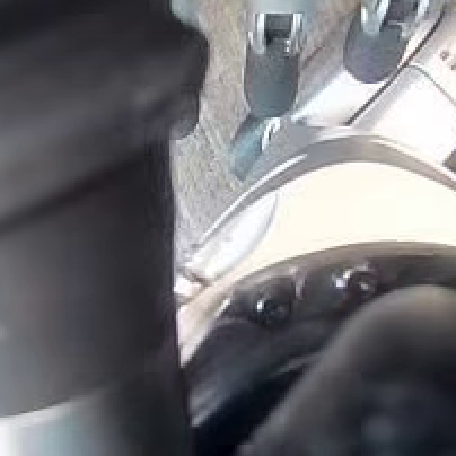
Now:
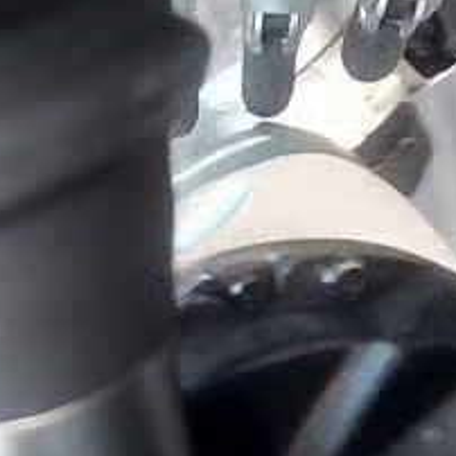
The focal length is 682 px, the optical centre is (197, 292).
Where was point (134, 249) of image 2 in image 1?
on the gripper
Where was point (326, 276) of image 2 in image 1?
moved
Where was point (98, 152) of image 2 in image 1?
on the gripper
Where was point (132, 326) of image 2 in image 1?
on the gripper
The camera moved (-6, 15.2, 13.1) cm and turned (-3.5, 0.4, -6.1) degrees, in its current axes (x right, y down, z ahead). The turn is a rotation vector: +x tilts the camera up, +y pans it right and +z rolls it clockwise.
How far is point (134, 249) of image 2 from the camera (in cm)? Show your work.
Same point in image 1: it moves with the camera, so can't triangulate
Estimated depth ≈ 6.4 cm
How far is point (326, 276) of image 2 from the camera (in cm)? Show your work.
Same point in image 1: it moved, so can't triangulate
Estimated depth ≈ 9.3 cm
